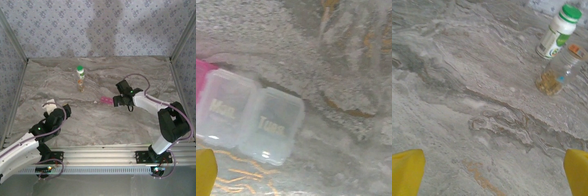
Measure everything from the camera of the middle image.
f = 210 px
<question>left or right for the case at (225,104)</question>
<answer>left</answer>
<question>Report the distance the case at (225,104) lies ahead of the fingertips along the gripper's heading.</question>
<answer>4.8 centimeters</answer>
